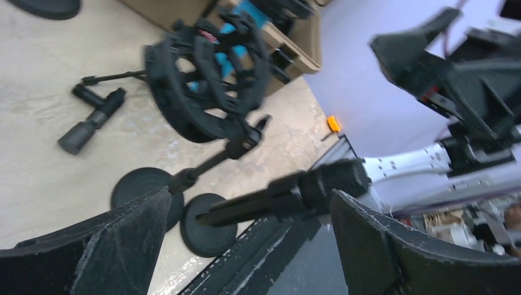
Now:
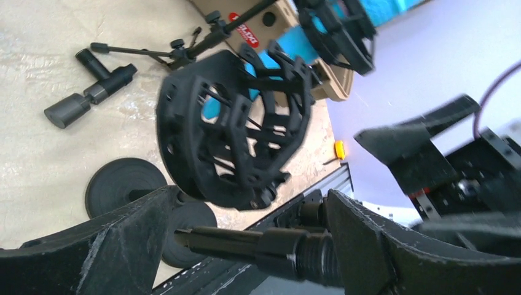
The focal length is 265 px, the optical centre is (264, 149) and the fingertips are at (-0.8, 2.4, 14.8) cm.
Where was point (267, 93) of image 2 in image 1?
[231, 53]
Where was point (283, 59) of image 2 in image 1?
[232, 17]
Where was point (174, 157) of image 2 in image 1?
[168, 107]
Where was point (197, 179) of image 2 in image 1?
[190, 116]
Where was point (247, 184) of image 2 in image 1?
[229, 109]
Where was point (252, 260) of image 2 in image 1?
[265, 210]
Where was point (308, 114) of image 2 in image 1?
[265, 57]
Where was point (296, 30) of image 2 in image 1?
[243, 2]
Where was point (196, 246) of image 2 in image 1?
[218, 220]
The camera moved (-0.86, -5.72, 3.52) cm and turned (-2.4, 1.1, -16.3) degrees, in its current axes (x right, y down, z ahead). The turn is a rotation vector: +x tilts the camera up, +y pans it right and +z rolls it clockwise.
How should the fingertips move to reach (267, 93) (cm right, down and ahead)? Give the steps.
Match in image 1: (231, 53)
Lens distortion: small
Corrected for the turn = (231, 53) rotated by (2.4, -1.1, 16.3) degrees = (256, 34)
Parallax in y = 34 - 93 = -59 px
Pixels from centre = 34 - 149 = -115 px
Depth = (focal length × move down - pixels from centre × move ahead) / parallax = (265 × (-5.72) - (-115) × 3.52) / (-59) = (-1515.8 - (-404.8)) / (-59) = -1111 / (-59) = 18.8 cm
Right of the camera = (x - centre x) × depth / focal length = (267 - 264) × 18.8 / 265 = 0.2 cm
Down from the camera = (y - centre y) × depth / focal length = (93 - 149) × 18.8 / 265 = -4.0 cm
Offset = (right, down, depth) - fingertips = (0.2, -4.0, 18.8) - (-0.8, 2.4, 14.8) = (1.0, -6.4, 4.0) cm
Between the fingers? no
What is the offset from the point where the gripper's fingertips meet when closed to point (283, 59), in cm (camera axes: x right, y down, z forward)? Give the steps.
Match in image 1: (232, 17)
Lens distortion: small
Corrected for the turn = (232, 17) rotated by (2.4, -1.1, 16.3) degrees = (267, -2)
Parallax in y = -2 - 59 = -61 px
Pixels from centre = -2 - 149 = -151 px
Depth = (focal length × move down - pixels from centre × move ahead) / parallax = (265 × (-5.72) - (-151) × 3.52) / (-61) = (-1515.8 - (-531.52)) / (-61) = -984.28 / (-61) = 16.1 cm
Right of the camera = (x - centre x) × depth / focal length = (283 - 264) × 16.1 / 265 = 1.2 cm
Down from the camera = (y - centre y) × depth / focal length = (59 - 149) × 16.1 / 265 = -5.5 cm
Offset = (right, down, depth) - fingertips = (1.2, -5.5, 16.1) - (-0.8, 2.4, 14.8) = (2.0, -7.9, 1.3) cm
Between the fingers? no
